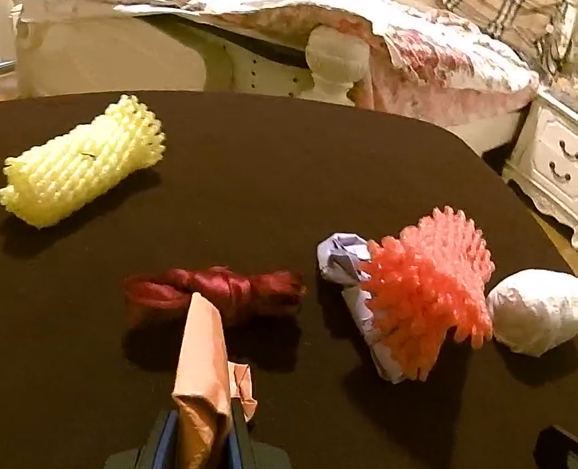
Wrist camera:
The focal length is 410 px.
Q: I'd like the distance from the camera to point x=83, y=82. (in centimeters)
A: Approximately 121.0 centimeters.
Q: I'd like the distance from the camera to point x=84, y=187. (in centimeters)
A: Approximately 17.9 centimeters.
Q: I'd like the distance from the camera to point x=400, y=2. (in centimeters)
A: Approximately 202.4 centimeters.
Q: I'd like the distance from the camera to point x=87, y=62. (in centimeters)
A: Approximately 114.3 centimeters.
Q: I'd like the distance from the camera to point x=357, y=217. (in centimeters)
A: Approximately 22.9 centimeters.
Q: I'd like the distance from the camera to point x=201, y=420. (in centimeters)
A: Approximately 9.2 centimeters.
